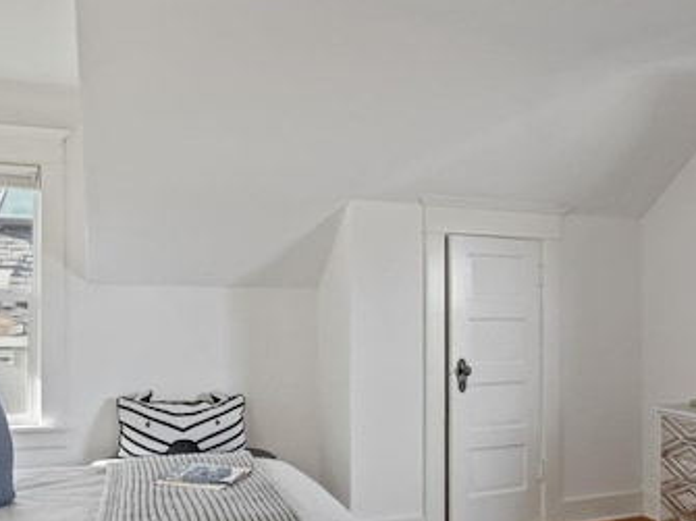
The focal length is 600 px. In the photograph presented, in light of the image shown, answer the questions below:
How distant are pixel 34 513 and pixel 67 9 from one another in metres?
1.89

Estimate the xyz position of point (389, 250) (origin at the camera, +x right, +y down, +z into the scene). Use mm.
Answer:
(214, -43, 3259)

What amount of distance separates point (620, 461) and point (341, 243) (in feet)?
7.23

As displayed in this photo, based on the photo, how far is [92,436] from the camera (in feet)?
10.5

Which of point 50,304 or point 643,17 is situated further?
point 50,304

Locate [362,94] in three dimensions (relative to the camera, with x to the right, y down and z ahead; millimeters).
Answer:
(55, -706, 2703)

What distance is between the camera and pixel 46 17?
8.15 feet

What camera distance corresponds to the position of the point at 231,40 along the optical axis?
2.37 metres

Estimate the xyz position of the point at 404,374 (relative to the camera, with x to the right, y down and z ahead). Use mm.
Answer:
(295, 623, 3215)

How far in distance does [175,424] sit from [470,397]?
1.64m

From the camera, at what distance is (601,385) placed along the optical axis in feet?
12.2

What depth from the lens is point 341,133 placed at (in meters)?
2.86

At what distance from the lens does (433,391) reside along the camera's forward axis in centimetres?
326

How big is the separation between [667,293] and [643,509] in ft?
4.41

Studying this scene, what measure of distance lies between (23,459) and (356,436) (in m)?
1.81

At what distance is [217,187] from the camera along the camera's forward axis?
296cm

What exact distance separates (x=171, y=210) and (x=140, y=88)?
0.69 meters

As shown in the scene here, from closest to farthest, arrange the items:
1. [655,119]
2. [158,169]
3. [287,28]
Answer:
[287,28] < [158,169] < [655,119]

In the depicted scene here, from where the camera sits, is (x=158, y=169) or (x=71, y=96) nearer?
(x=158, y=169)

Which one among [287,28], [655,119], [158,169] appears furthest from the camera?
[655,119]

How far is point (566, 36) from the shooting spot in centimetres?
255

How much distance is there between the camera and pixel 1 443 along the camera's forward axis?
5.89 ft

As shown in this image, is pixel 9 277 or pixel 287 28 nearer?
pixel 287 28
